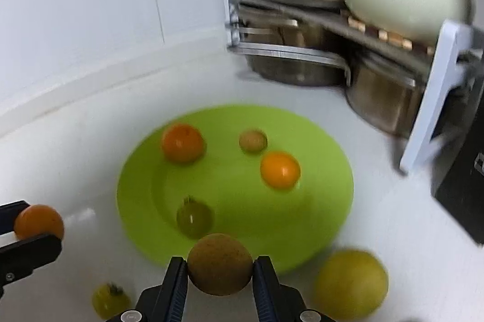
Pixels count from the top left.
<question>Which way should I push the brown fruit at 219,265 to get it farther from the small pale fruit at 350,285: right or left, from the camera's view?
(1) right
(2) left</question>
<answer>2</answer>
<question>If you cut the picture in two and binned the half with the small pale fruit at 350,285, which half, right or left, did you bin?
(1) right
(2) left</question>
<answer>1</answer>
